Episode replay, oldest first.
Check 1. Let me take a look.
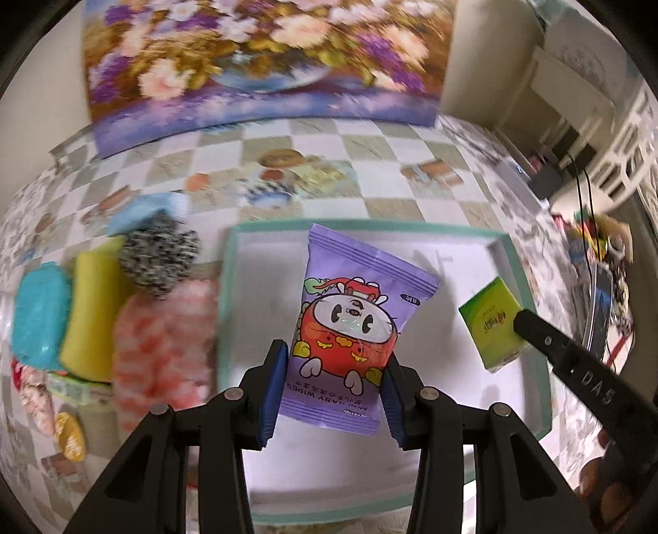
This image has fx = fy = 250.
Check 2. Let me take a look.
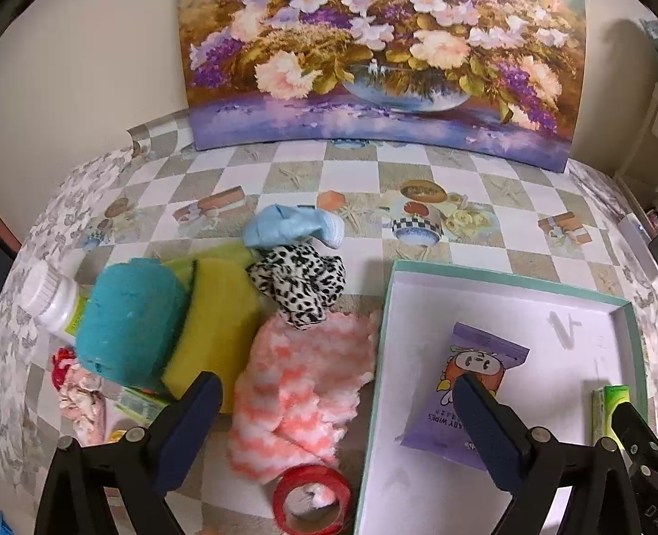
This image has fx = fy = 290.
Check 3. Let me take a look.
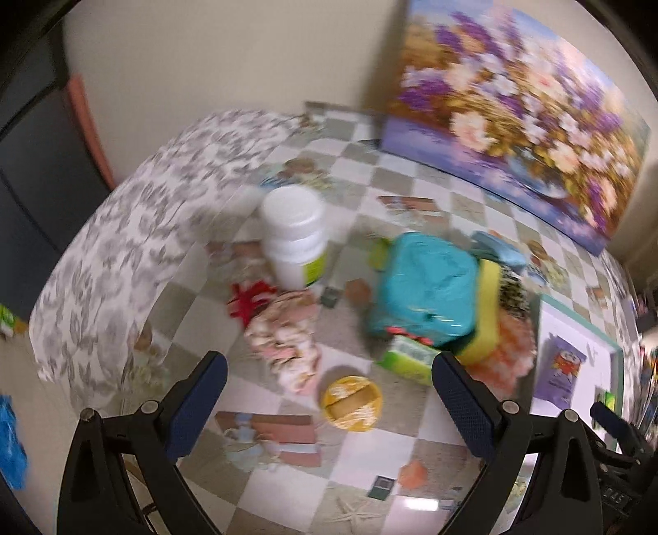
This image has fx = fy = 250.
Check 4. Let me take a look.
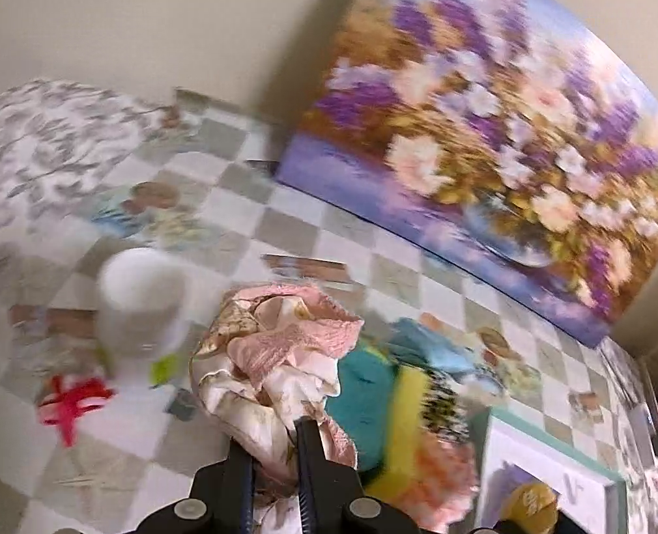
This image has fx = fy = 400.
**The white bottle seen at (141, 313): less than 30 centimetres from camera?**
Yes

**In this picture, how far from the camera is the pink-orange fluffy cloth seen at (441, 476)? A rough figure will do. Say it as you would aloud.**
Twenty-four centimetres

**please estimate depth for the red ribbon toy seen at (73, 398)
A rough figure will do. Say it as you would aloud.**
Twenty-one centimetres

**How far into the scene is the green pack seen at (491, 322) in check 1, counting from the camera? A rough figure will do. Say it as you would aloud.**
Sixteen centimetres

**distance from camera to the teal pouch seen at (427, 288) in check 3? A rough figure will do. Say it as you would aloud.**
Eighteen centimetres

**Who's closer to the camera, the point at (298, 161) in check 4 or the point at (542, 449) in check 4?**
The point at (542, 449) in check 4

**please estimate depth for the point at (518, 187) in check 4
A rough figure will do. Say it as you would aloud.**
Forty-eight centimetres

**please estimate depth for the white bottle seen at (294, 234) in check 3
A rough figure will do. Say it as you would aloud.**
Nineteen centimetres

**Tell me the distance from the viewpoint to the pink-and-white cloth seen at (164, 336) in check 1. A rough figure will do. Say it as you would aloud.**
Sixteen centimetres

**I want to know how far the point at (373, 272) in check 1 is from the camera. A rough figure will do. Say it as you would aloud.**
Eleven centimetres

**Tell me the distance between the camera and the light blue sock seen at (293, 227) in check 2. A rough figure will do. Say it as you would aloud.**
Nineteen centimetres

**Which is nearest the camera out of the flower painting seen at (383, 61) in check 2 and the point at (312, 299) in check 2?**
The point at (312, 299) in check 2

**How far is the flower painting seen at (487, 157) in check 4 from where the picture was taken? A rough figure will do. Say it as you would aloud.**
Forty-six centimetres

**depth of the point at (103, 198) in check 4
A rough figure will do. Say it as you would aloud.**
Thirty-seven centimetres

